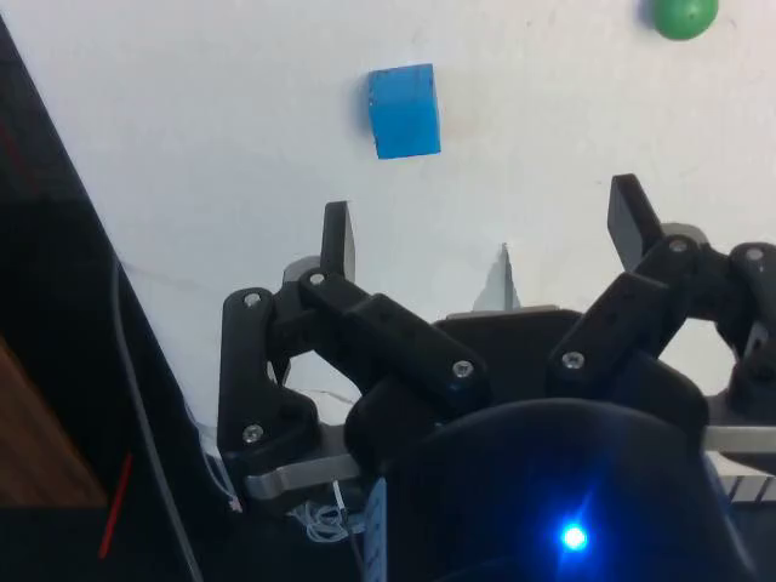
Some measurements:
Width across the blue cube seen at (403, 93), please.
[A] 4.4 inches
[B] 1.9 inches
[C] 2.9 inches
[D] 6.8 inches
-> B
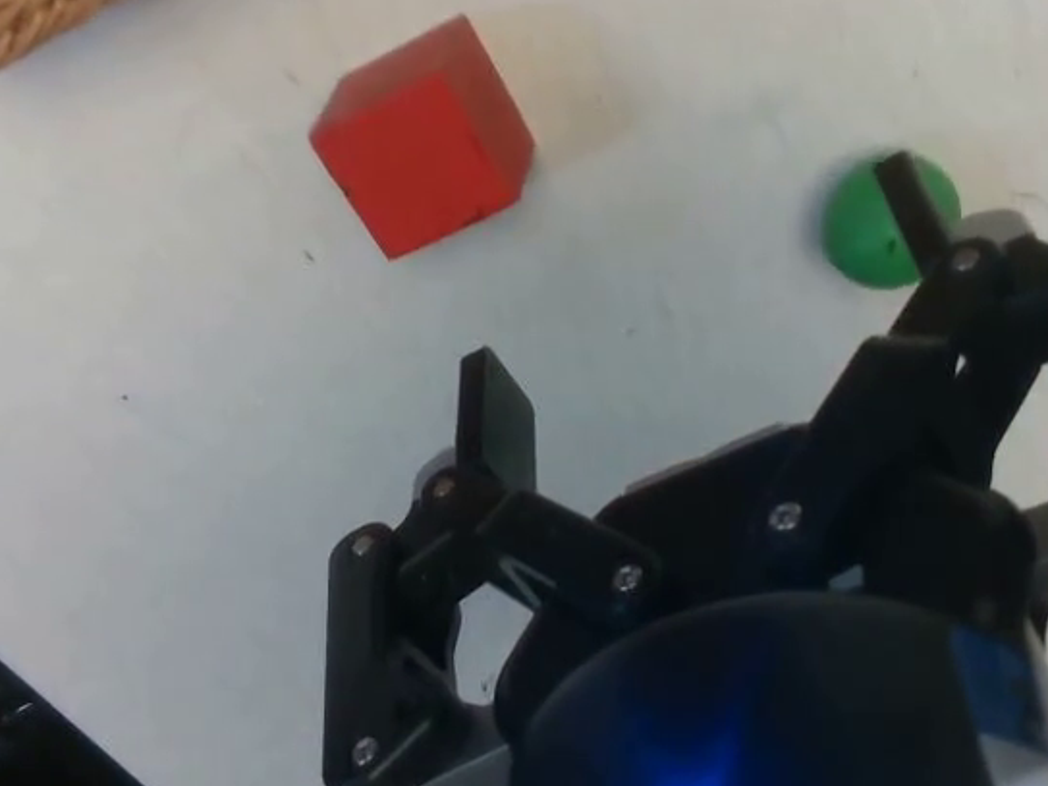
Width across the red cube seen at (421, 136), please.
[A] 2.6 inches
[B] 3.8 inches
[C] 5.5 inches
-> A
